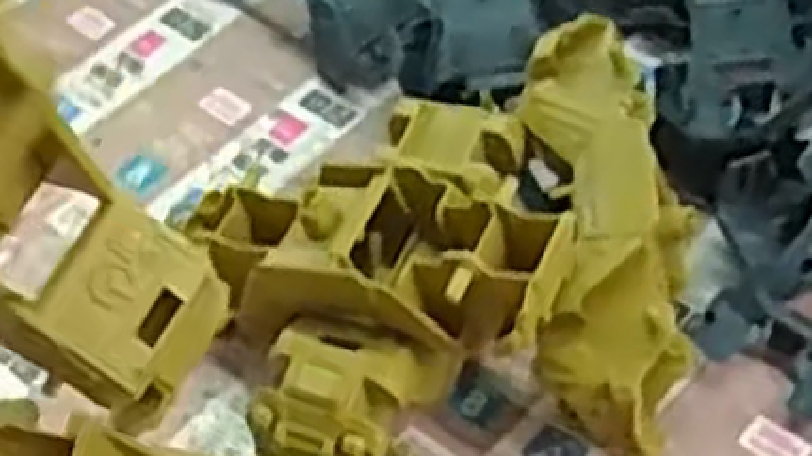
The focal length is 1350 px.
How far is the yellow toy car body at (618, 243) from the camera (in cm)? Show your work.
Endpoints: (598, 17), (623, 455)
Physical span ≈ 16.7 cm
Span in the image = √((623 − 598)² + (455 − 17)²) = 439 px
Distance from the camera = focal length × physical span ÷ span in the image = 1350 × 16.7 ÷ 439 = 51.4 cm
